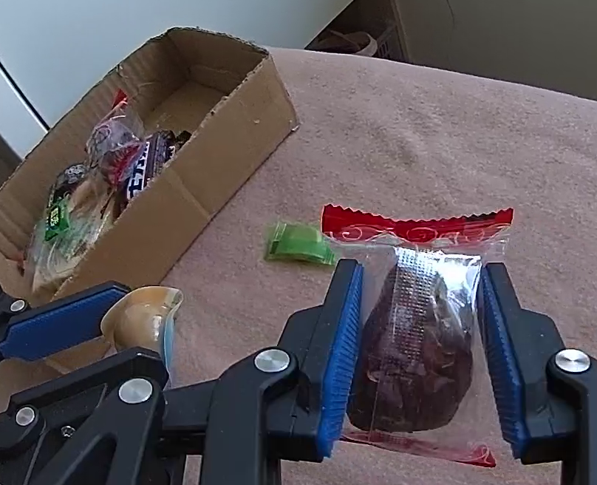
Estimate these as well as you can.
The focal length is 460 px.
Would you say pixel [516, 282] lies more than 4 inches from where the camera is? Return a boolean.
true
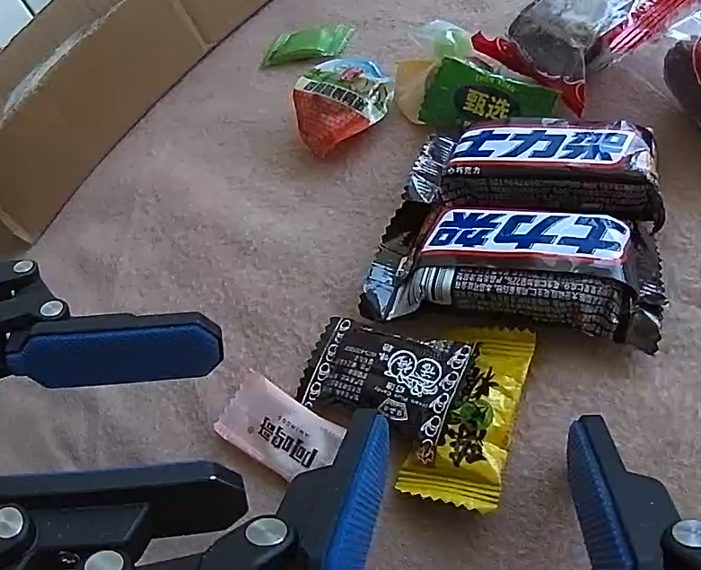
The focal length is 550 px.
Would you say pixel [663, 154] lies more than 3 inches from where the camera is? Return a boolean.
true
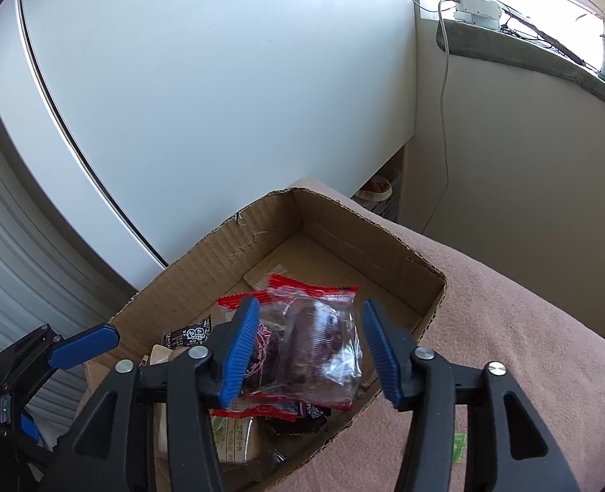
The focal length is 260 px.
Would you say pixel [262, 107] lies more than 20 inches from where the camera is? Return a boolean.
false
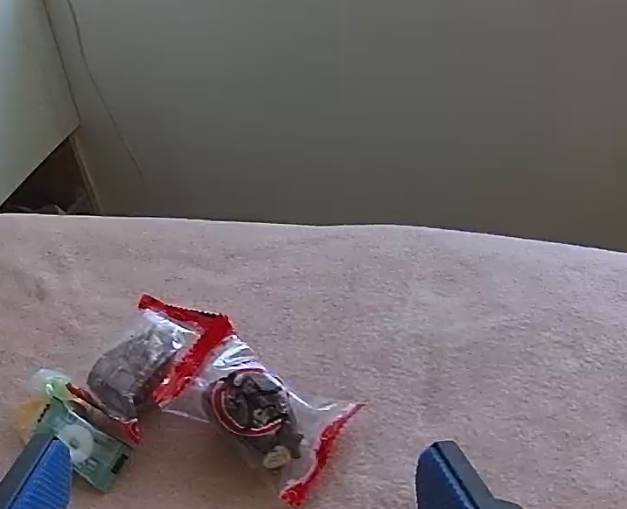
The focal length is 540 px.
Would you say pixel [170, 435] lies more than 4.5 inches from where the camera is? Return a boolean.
true
